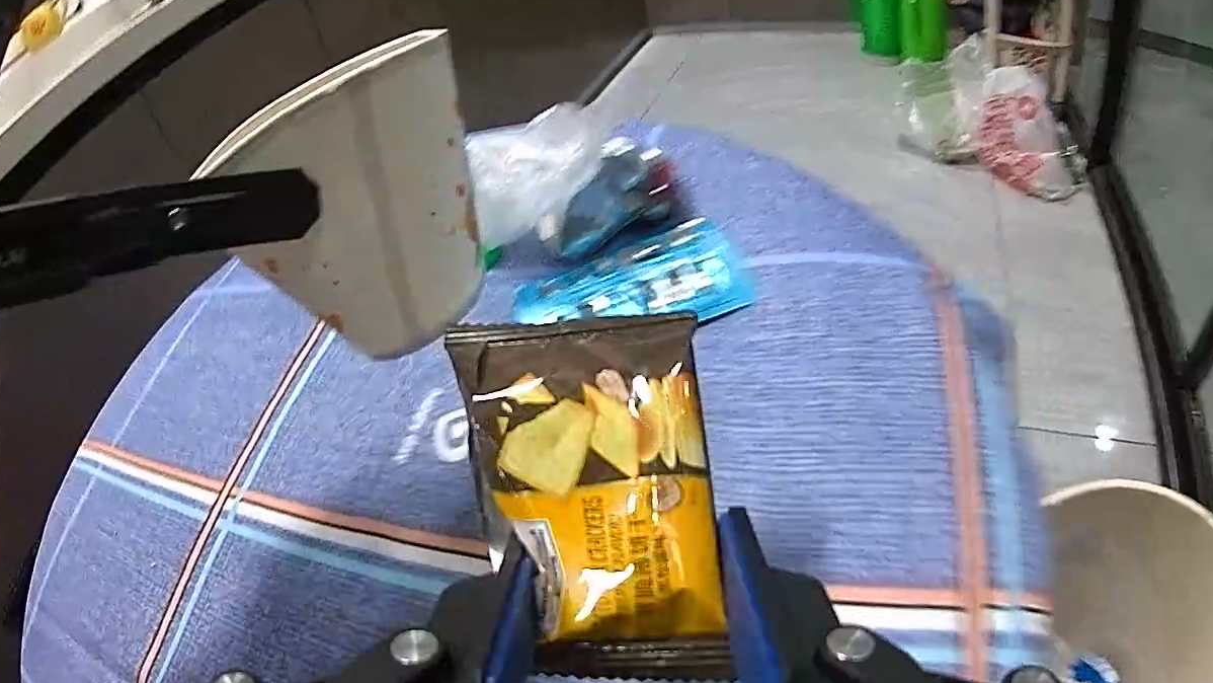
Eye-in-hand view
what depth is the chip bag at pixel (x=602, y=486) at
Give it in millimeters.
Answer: Estimated at 102 millimeters.
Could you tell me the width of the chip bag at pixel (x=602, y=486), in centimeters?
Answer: My estimate is 4.0 centimeters.
